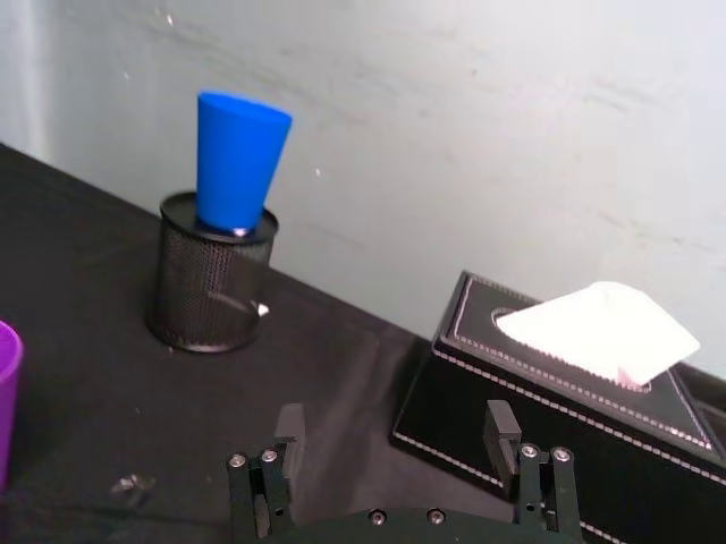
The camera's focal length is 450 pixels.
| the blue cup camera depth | 0.276 m |
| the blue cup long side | 0.094 m |
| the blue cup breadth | 0.050 m |
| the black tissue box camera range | 0.252 m |
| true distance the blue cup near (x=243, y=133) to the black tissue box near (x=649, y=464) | 0.308 m |
